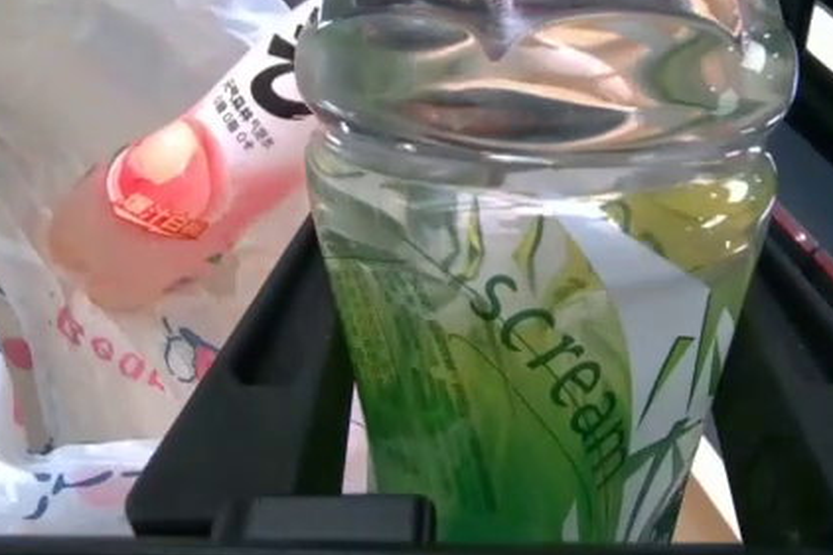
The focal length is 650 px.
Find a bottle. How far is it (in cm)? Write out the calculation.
Location: (166, 204)
Edge pixels: (176, 121), (254, 218)
Apparent size = sqrt((254 - 176)^2 + (218 - 121)^2) = 124 px
Physical size: about 5.1 cm
Depth = focal length * physical size / apparent size = 650 * 5.1 / 124 = 26.7 cm
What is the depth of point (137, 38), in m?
0.310
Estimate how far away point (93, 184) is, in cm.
26.8
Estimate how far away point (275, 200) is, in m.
0.282
